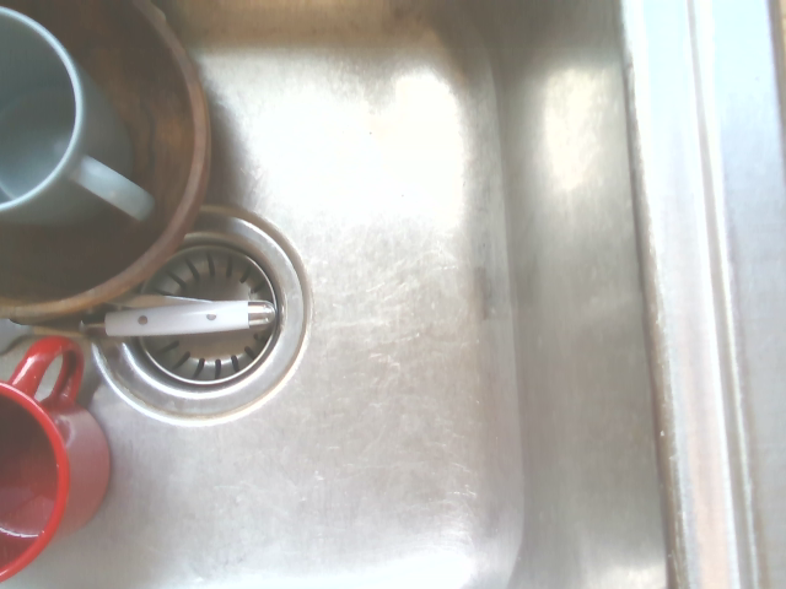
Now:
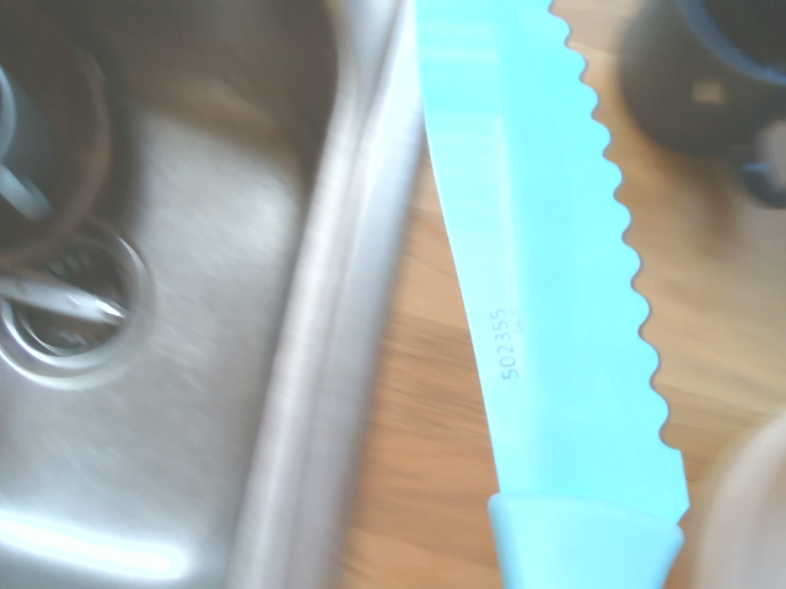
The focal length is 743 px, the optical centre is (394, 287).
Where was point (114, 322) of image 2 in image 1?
[263, 320]
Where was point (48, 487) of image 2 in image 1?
[256, 550]
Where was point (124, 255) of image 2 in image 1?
[248, 238]
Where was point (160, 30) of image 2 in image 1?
out of view
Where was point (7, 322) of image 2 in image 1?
[135, 366]
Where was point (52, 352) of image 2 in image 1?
[199, 385]
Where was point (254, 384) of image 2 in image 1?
[463, 341]
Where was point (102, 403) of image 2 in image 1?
[285, 423]
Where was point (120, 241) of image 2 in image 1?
[239, 221]
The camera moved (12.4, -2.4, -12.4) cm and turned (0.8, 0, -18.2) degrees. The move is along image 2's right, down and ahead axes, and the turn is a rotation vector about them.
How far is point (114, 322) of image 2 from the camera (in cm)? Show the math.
In image 1: (263, 320)
Lens distortion: small
Without the rotation = (263, 320) rotated by (-0.8, 0, 18.2) degrees = (258, 288)
Shift in x = 258 - 114 = 144 px
Pixels from centre = 258 - 394 = -136 px
Depth = (focal length * move right - pixels from centre * move ahead) / shift = (743 * 12.4 - (-136) * (-12.4)) / 144 = (9213.2 - 1686.4) / 144 = 7526.8 / 144 = 52.3 cm
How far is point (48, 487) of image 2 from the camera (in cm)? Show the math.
In image 1: (256, 550)
Lens distortion: small
Without the rotation = (256, 550) rotated by (-0.8, 0, 18.2) degrees = (178, 505)
Shift in x = 178 - 48 = 130 px
Pixels from centre = 178 - 394 = -216 px
Depth = (focal length * move right - pixels from centre * move ahead) / shift = (743 * 12.4 - (-216) * (-12.4)) / 130 = (9213.2 - 2678.4) / 130 = 6534.8 / 130 = 50.3 cm
